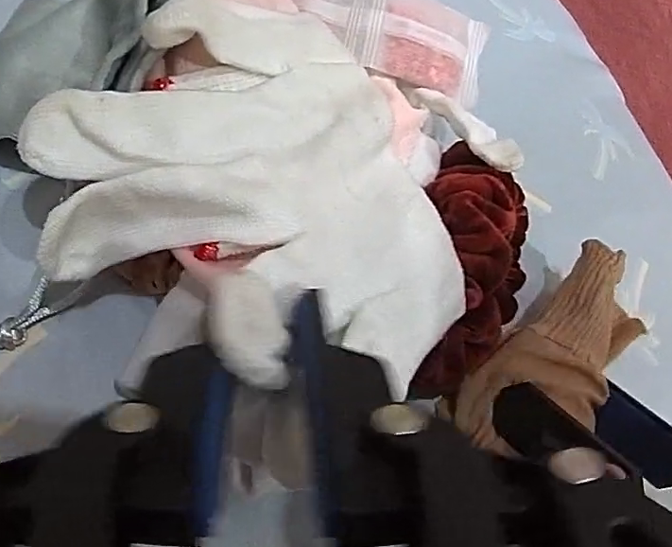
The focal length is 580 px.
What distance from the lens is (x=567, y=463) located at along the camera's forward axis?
0.253 feet

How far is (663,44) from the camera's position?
1.307 feet

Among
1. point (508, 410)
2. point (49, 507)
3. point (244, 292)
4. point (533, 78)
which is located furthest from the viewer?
point (533, 78)

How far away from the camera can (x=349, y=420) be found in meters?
0.089

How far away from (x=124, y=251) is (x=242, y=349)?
0.136ft

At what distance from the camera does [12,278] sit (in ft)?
0.483

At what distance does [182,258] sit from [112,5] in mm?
86

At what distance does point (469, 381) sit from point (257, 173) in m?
0.091

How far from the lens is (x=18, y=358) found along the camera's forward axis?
0.462 ft

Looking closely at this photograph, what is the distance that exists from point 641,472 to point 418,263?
10.9cm

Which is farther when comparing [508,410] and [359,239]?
[508,410]

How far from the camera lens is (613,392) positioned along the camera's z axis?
0.583ft

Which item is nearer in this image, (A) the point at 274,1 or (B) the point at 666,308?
(A) the point at 274,1

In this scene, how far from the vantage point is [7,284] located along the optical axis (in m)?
0.146

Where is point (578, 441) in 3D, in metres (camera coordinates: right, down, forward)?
(0.065, 0.047, 0.143)

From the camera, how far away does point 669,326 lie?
24.1 centimetres

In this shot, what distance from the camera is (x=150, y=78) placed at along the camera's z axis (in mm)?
140

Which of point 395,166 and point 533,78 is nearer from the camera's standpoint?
point 395,166

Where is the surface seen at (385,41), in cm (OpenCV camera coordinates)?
(1.9, -8.1, 19.3)

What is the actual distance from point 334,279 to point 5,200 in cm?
10.3

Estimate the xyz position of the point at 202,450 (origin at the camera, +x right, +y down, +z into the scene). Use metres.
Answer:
(-0.018, 0.026, 0.080)

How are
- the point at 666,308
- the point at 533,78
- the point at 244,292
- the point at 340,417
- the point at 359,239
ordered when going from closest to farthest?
the point at 340,417
the point at 244,292
the point at 359,239
the point at 666,308
the point at 533,78
